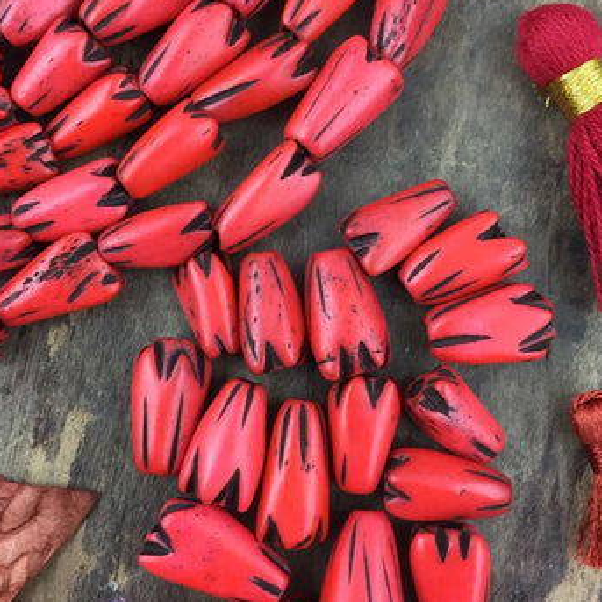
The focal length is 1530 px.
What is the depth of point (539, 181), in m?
0.248
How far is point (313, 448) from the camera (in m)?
0.234
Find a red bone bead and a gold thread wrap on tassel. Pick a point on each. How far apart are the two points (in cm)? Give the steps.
Red bone bead: pixel (213, 555), depth ≈ 23.3 cm
Gold thread wrap on tassel: pixel (583, 88), depth ≈ 23.6 cm
Gap in the image plane ≈ 9.1 cm
Depth gap = 23.6 - 23.3 = 0.3 cm
Total distance = √(gap in the image plane² + depth gap²) = √(9.1² + 0.3²) = 9.1 cm
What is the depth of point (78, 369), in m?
0.247
